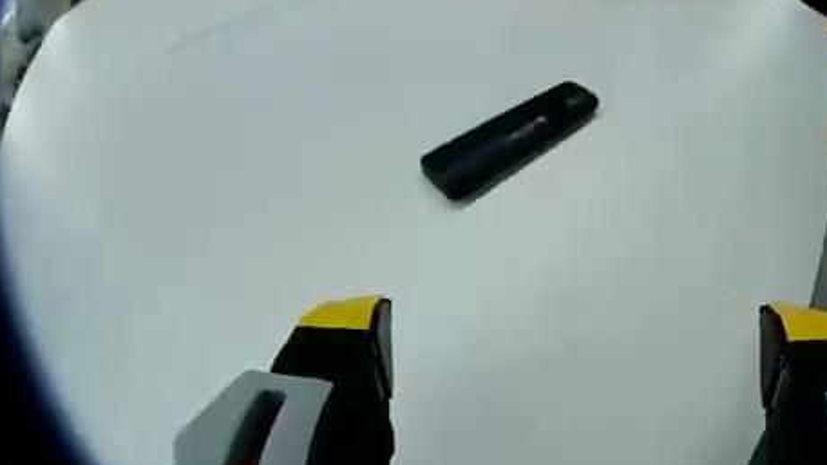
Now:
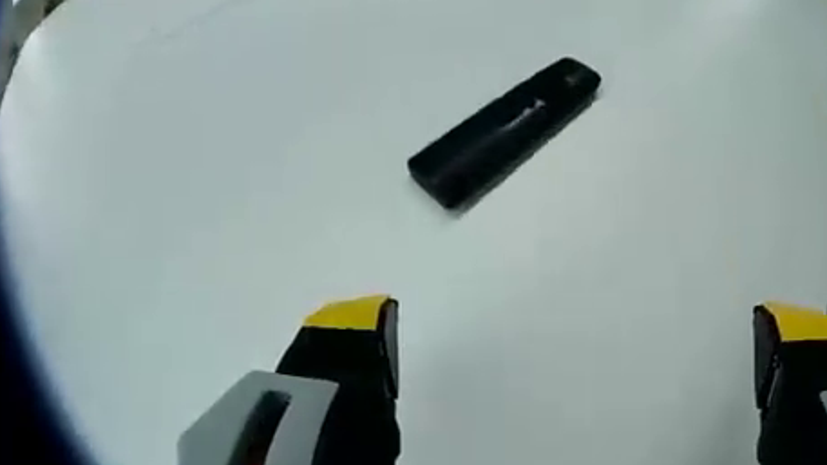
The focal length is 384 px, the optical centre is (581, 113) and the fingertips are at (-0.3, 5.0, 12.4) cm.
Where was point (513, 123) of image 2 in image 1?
[516, 134]
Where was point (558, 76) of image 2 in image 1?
[560, 98]
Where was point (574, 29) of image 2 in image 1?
[580, 59]
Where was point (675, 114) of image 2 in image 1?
[670, 135]
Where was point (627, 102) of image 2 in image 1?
[627, 122]
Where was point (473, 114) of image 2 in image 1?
[480, 125]
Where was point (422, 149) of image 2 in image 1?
[435, 148]
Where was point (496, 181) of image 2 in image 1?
[497, 180]
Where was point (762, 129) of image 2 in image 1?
[754, 152]
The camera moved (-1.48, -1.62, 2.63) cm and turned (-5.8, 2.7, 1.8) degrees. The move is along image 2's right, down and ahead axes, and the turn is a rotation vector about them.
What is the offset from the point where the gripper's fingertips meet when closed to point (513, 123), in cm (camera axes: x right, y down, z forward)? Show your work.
Match in image 1: (516, 134)
Lens distortion: small
Corrected for the turn = (516, 134) rotated by (5.8, -2.7, -1.8) degrees = (497, 97)
Parallax in y = 97 - 123 = -26 px
Pixels from centre = 97 - 113 = -16 px
Depth = (focal length × move down - pixels from centre × move ahead) / parallax = (384 × (-1.62) - (-16) × 2.63) / (-26) = (-622.08 - (-42.08)) / (-26) = -580 / (-26) = 22.3 cm
Right of the camera = (x - centre x) × depth / focal length = (513 - 581) × 22.3 / 384 = -3.9 cm
Down from the camera = (y - centre y) × depth / focal length = (123 - 113) × 22.3 / 384 = 0.6 cm
Offset = (right, down, depth) - fingertips = (-3.9, 0.6, 22.3) - (-0.3, 5.0, 12.4) = (-3.6, -4.4, 9.9) cm
Between the fingers? no
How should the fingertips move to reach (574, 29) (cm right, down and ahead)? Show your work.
Match in image 1: (580, 59)
Lens distortion: small
Corrected for the turn = (580, 59) rotated by (5.8, -2.7, -1.8) degrees = (559, 19)
Parallax in x = 559 - 574 = -15 px
Pixels from centre = 559 - 581 = -22 px
Depth = (focal length × move right - pixels from centre × move ahead) / parallax = (384 × (-1.48) - (-22) × 2.63) / (-15) = (-568.32 - (-57.86)) / (-15) = -510.46 / (-15) = 34.0 cm
Right of the camera = (x - centre x) × depth / focal length = (574 - 581) × 34.0 / 384 = -0.6 cm
Down from the camera = (y - centre y) × depth / focal length = (29 - 113) × 34.0 / 384 = -7.4 cm
Offset = (right, down, depth) - fingertips = (-0.6, -7.4, 34.0) - (-0.3, 5.0, 12.4) = (-0.3, -12.4, 21.6) cm
Between the fingers? no
